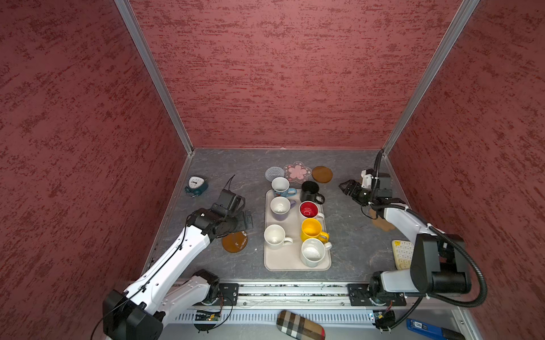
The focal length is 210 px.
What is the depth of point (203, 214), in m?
0.54
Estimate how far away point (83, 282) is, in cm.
59.7
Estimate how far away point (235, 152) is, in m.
1.23
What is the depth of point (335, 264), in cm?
83.5
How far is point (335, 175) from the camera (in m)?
1.12
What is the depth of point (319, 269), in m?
0.81
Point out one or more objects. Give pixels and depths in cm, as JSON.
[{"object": "brown wooden coaster", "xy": [322, 174], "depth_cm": 111.7}, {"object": "grey round coaster", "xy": [271, 173], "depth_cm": 111.9}, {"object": "red interior mug", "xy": [308, 209], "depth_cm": 95.6}, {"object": "black mug", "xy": [309, 189], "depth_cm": 95.4}, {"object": "yellow mug", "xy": [311, 228], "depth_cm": 89.5}, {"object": "blue floral mug", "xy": [280, 185], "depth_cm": 100.2}]
